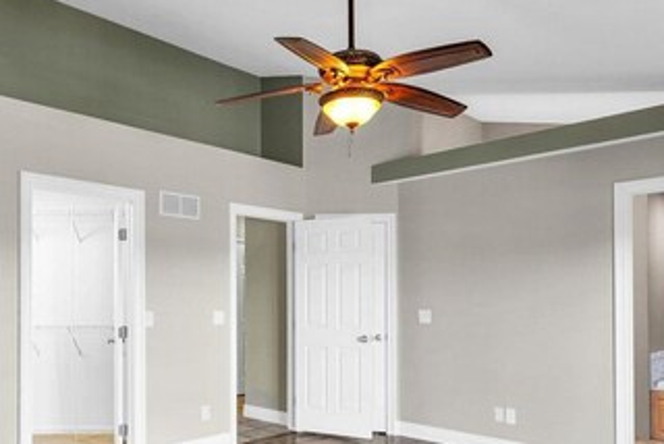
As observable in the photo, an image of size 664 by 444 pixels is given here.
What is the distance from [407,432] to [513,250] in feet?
6.54

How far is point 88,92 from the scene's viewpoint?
193 inches

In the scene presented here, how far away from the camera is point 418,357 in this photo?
6099mm

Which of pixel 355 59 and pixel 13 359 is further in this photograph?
pixel 13 359

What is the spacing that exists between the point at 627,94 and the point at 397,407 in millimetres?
3367

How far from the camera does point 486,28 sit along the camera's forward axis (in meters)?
4.32

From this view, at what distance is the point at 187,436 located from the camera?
520cm

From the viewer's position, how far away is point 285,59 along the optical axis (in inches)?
226

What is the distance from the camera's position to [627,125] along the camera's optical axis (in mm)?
5018

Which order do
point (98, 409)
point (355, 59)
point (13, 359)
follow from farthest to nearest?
point (98, 409)
point (13, 359)
point (355, 59)

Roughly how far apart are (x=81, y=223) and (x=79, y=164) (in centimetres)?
175

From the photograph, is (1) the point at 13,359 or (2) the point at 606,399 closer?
(1) the point at 13,359

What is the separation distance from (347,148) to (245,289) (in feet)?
6.52

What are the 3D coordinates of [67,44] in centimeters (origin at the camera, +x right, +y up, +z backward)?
(-200, 132, -479)

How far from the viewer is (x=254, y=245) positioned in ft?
23.5

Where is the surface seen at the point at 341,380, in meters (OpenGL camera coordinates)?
(0.08, -1.55, -6.12)

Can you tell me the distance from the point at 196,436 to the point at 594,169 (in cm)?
388

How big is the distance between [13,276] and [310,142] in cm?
331

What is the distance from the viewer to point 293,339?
6.34 meters

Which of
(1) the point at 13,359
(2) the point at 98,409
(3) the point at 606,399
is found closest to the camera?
(1) the point at 13,359

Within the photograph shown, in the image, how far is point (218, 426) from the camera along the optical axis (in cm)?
547

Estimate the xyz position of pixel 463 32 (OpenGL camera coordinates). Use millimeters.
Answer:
(843, 1230, -4512)
